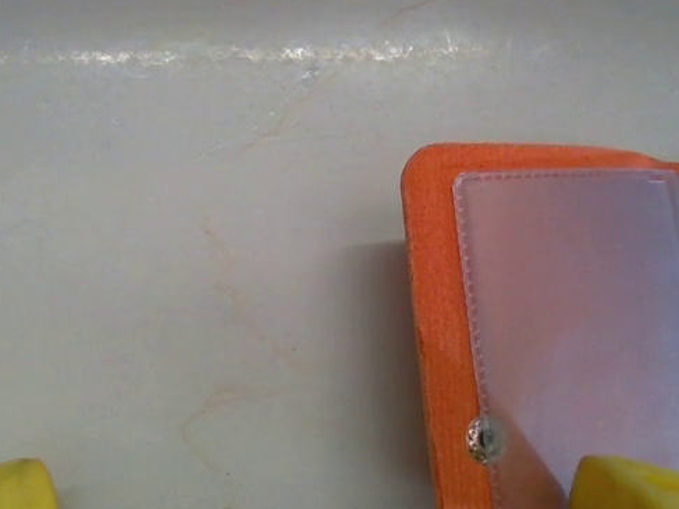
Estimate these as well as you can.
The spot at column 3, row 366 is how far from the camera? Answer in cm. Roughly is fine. It's 10cm away.
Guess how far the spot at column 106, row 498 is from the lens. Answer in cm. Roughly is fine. It's 10cm away.
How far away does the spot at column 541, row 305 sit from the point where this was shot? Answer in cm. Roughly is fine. The spot at column 541, row 305 sits about 10cm away.
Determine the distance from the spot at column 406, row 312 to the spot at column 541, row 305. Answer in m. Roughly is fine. Close to 0.03m.
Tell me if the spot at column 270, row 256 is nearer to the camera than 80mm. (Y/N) N
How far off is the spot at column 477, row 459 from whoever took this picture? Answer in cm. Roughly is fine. 9cm.
